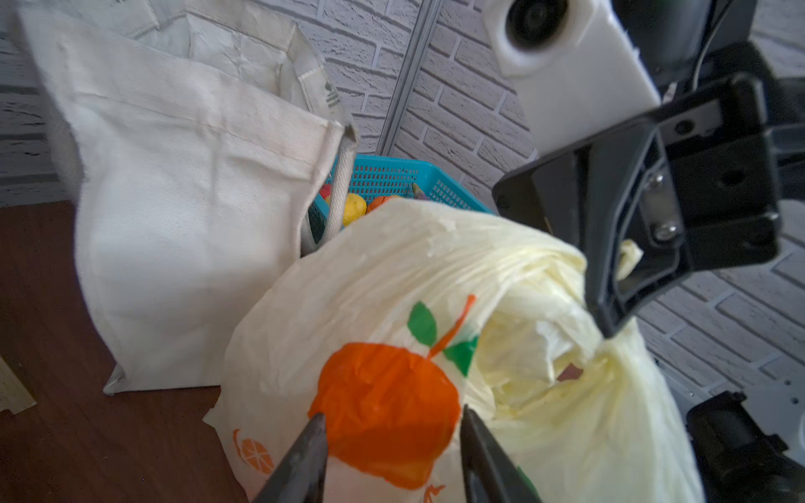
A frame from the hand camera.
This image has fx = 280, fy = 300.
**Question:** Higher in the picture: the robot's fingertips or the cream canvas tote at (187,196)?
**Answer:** In the picture, the cream canvas tote at (187,196) appears higher than the robot's fingertips.

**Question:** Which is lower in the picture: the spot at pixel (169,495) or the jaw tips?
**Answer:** In the picture, the spot at pixel (169,495) appears lower than the jaw tips.

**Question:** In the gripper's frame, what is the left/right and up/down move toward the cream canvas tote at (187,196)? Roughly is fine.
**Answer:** It's 12 cm left and 4 cm up in the gripper's frame.

